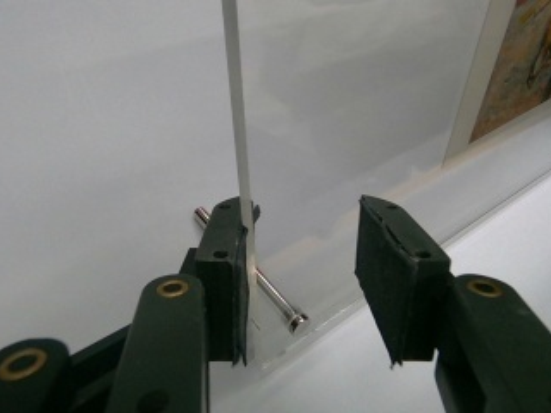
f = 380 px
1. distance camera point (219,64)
225 millimetres.
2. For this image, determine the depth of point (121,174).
167 millimetres.
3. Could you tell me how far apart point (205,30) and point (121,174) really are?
130 millimetres.
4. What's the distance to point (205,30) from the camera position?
244 millimetres.
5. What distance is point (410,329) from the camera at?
78 millimetres.
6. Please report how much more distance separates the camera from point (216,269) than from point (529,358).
22 millimetres.
